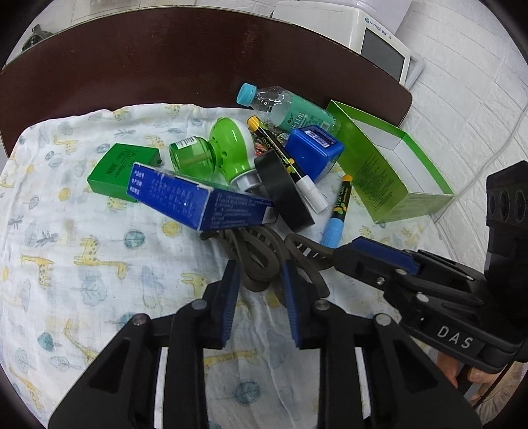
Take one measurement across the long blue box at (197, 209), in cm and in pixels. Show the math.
Real size ≈ 1.7 cm
Opposite edges: (192, 229), (205, 184)
Size in pixels = sqrt((205 - 192)^2 + (229 - 184)^2) = 47 px
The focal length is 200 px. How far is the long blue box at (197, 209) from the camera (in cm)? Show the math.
Distance = focal length * real size / size in pixels = 200 * 1.7 / 47 = 7.2 cm
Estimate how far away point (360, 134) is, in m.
0.240
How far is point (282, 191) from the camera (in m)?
0.136
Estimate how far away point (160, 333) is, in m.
0.060
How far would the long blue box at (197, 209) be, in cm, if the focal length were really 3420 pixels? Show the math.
Distance = focal length * real size / size in pixels = 3420 * 1.7 / 47 = 123.7 cm
